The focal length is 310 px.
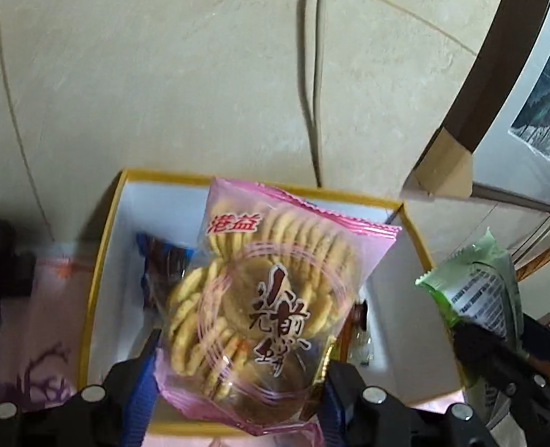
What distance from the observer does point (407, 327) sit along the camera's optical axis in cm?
32.6

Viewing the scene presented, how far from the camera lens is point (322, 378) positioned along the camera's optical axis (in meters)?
0.086

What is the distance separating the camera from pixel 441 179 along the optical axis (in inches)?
14.12

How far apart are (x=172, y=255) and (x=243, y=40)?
22.1 centimetres

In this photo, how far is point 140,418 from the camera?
0.228ft

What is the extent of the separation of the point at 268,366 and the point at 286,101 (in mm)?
252

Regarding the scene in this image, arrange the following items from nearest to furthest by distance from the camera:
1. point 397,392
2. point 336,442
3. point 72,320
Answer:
point 336,442 → point 72,320 → point 397,392

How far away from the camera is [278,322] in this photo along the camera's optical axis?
92mm

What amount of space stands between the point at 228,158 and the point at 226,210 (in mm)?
211

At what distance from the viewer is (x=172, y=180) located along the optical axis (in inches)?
11.44

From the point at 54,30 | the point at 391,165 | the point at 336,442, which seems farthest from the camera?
the point at 391,165

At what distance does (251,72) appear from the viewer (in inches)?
9.81

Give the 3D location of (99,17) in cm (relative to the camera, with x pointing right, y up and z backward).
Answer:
(-12.3, 16.3, -17.0)

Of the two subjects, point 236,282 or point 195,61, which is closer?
point 236,282

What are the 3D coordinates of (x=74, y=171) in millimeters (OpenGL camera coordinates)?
(-200, 59, -265)

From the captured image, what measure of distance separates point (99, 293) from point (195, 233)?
0.521 feet

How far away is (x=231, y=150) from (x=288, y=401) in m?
0.265

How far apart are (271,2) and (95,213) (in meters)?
0.285

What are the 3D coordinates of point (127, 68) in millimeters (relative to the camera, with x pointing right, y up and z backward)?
(-115, 131, -211)

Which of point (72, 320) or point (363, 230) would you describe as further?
point (72, 320)

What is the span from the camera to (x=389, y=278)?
375mm

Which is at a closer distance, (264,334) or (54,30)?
(264,334)

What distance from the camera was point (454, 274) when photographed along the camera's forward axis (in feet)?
0.417
